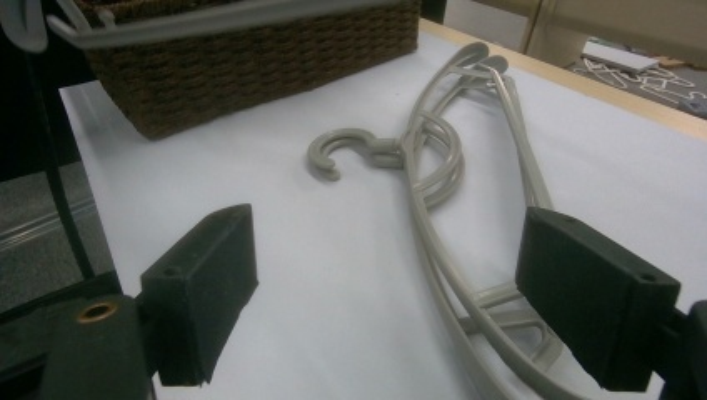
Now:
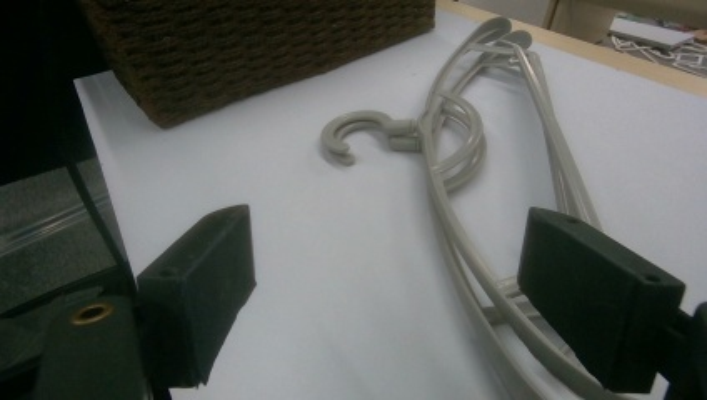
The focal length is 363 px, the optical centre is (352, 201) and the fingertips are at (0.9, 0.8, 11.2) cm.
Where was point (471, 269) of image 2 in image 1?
[448, 281]
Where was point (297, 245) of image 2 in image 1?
[284, 257]
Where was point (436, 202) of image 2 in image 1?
[416, 217]
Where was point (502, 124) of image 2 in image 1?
[479, 144]
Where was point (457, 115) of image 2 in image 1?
[438, 135]
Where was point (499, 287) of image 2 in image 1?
[474, 299]
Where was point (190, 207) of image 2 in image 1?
[177, 214]
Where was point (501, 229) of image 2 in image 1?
[477, 244]
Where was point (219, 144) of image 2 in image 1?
[207, 156]
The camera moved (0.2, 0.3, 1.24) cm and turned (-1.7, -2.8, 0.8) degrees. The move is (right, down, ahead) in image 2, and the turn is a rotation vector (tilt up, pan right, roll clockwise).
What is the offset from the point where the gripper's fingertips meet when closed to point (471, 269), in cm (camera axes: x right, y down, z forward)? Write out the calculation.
In image 1: (448, 281)
Lens distortion: small
Corrected for the turn = (448, 281) rotated by (1.7, 2.8, -0.8) degrees = (468, 269)
Parallax in x = 468 - 471 = -3 px, too small to triangulate
Depth ≈ 20.9 cm
Right of the camera = (x - centre x) × depth / focal length = (471 - 352) × 20.9 / 363 = 6.9 cm
Down from the camera = (y - centre y) × depth / focal length = (269 - 201) × 20.9 / 363 = 3.9 cm
Offset = (right, down, depth) - fingertips = (6.9, 3.9, 20.9) - (0.9, 0.8, 11.2) = (6.0, 3.1, 9.7) cm
Between the fingers? no
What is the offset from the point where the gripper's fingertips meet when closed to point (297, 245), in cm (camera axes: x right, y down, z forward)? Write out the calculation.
In image 1: (284, 257)
Lens distortion: small
Corrected for the turn = (284, 257) rotated by (1.7, 2.8, -0.8) degrees = (303, 246)
Parallax in x = 303 - 297 = 6 px, too small to triangulate
Depth ≈ 24.9 cm
Right of the camera = (x - centre x) × depth / focal length = (297 - 352) × 24.9 / 363 = -3.8 cm
Down from the camera = (y - centre y) × depth / focal length = (245 - 201) × 24.9 / 363 = 3.0 cm
Offset = (right, down, depth) - fingertips = (-3.8, 3.0, 24.9) - (0.9, 0.8, 11.2) = (-4.7, 2.2, 13.7) cm
Between the fingers? no
